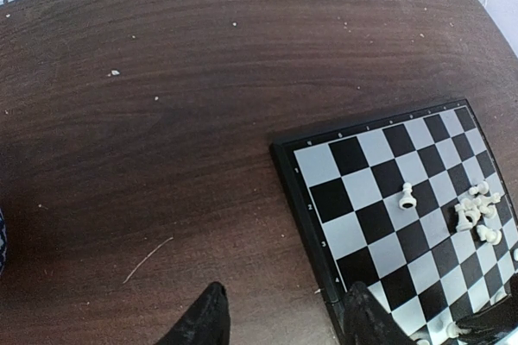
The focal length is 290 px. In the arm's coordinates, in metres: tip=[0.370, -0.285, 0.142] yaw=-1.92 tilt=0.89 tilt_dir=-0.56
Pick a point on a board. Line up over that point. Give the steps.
Board: pixel (432, 275)
Spot straight below the gripper: (245, 283)
Gap right in the picture ≈ 0.172 m
Gap up in the picture ≈ -0.004 m
Picture right, in the arm's axes = (cos(yaw), sin(yaw)) = (cos(-1.92), sin(-1.92)) = (-0.342, -0.940)
Picture up, in the arm's axes = (-sin(yaw), cos(yaw)) = (0.940, -0.342)
Move = gap right × picture right + gap up × picture up = 0.172 × (-0.342, -0.940) + (-0.004) × (0.940, -0.342) = (-0.063, -0.160) m
Goal = tip + move = (0.370, -0.285) + (-0.063, -0.160) = (0.307, -0.445) m
Length of the move = √((-0.063)² + (-0.160)²) = 0.172 m
Lined up to begin with (within 0.02 m)? 0.172 ≥ 0.02, so no
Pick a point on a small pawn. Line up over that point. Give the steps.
Small pawn: pixel (482, 187)
Spot straight below the gripper: (245, 283)
Gap right in the picture ≈ 0.252 m
Gap up in the picture ≈ 0.083 m
Picture right, in the arm's axes = (cos(yaw), sin(yaw)) = (cos(-1.92), sin(-1.92)) = (-0.342, -0.940)
Picture up, in the arm's axes = (-sin(yaw), cos(yaw)) = (0.940, -0.342)
Move = gap right × picture right + gap up × picture up = 0.252 × (-0.342, -0.940) + 0.083 × (0.940, -0.342) = (-0.008, -0.265) m
Goal = tip + move = (0.370, -0.285) + (-0.008, -0.265) = (0.362, -0.550) m
Length of the move = √((-0.008)² + (-0.265)²) = 0.265 m
Lined up to begin with (within 0.02 m)? 0.265 ≥ 0.02, so no
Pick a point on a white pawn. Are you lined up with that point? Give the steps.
White pawn: pixel (488, 235)
Spot straight below the gripper: (245, 283)
Gap right in the picture ≈ 0.252 m
Gap up in the picture ≈ 0.029 m
Picture right, in the arm's axes = (cos(yaw), sin(yaw)) = (cos(-1.92), sin(-1.92)) = (-0.342, -0.940)
Picture up, in the arm's axes = (-sin(yaw), cos(yaw)) = (0.940, -0.342)
Move = gap right × picture right + gap up × picture up = 0.252 × (-0.342, -0.940) + 0.029 × (0.940, -0.342) = (-0.059, -0.247) m
Goal = tip + move = (0.370, -0.285) + (-0.059, -0.247) = (0.311, -0.532) m
Length of the move = √((-0.059)² + (-0.247)²) = 0.254 m
Lined up (within 0.02 m)? 0.254 ≥ 0.02, so no
